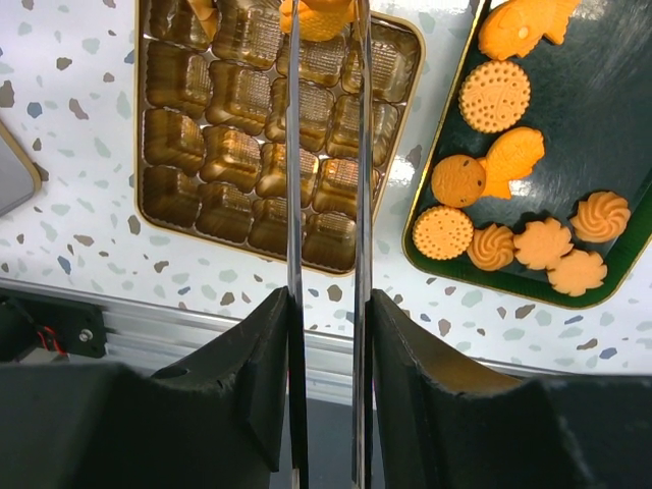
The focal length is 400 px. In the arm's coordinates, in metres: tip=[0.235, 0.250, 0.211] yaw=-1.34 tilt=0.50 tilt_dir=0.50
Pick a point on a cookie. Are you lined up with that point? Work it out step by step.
Cookie: pixel (321, 15)
Spot straight below the gripper: (366, 178)
Gap right in the picture ≈ -0.021 m
Gap up in the picture ≈ 0.107 m
Picture right, in the arm's axes = (cos(yaw), sin(yaw)) = (cos(-1.34), sin(-1.34)) = (0.229, -0.973)
Picture up, in the arm's axes = (-sin(yaw), cos(yaw)) = (0.973, 0.229)
Move = gap right * picture right + gap up * picture up = -0.021 * (0.229, -0.973) + 0.107 * (0.973, 0.229) = (0.099, 0.045) m
Target = tip + move = (0.235, 0.250) + (0.099, 0.045) = (0.334, 0.295) m
Distance to move = sqrt(0.099^2 + 0.045^2) = 0.109 m
Lined up (within 0.02 m)? 0.109 >= 0.02, so no
